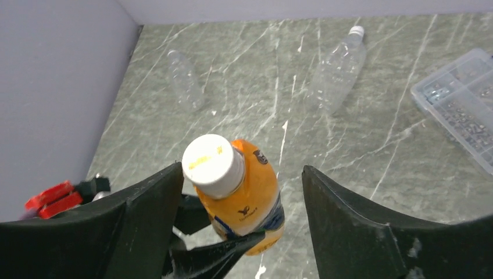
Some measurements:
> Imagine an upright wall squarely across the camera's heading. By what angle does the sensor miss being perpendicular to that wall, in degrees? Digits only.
25
